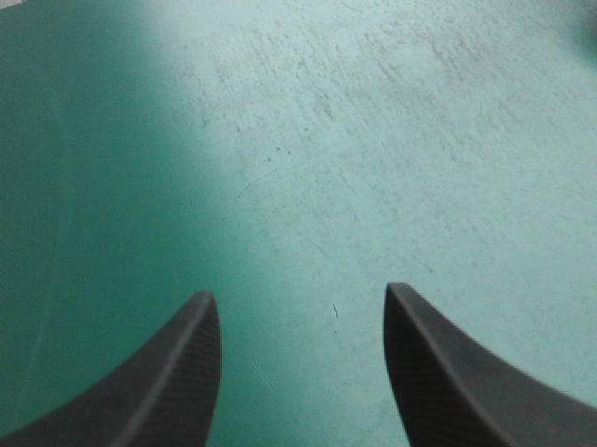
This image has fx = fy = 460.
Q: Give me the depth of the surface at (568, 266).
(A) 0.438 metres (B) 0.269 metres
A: (B)
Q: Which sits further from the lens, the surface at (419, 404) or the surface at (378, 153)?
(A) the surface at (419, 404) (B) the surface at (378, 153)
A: (B)
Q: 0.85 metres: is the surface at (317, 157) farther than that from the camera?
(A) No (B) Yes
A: (A)
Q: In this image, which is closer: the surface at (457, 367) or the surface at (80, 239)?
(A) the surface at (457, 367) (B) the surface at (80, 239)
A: (A)
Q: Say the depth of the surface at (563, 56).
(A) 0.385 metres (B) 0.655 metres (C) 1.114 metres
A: (A)
